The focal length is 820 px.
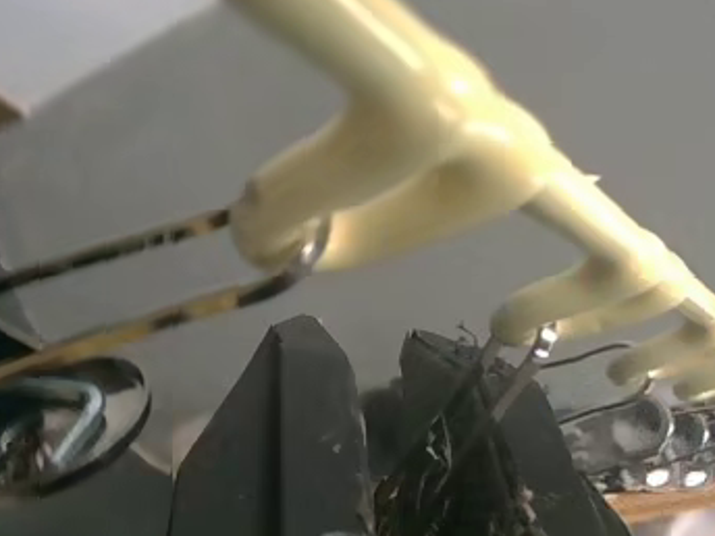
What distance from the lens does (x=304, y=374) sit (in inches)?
3.03

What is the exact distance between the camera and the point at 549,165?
0.075m

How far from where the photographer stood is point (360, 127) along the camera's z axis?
70 millimetres

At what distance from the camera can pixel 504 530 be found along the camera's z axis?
68 millimetres

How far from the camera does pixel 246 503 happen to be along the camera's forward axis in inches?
2.58

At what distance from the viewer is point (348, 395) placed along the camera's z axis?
2.97 inches

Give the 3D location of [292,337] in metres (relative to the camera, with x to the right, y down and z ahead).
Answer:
(-0.007, 0.007, 0.081)

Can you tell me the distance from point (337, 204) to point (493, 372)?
0.076 feet

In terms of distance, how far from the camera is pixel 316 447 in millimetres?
69

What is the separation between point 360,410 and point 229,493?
0.014 meters

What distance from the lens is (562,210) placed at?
0.078 meters

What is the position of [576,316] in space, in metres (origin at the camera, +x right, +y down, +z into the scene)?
(0.023, 0.005, 0.089)

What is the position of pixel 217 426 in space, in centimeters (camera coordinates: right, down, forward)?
(-1.3, 1.5, 7.5)

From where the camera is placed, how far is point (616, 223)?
8.1 centimetres
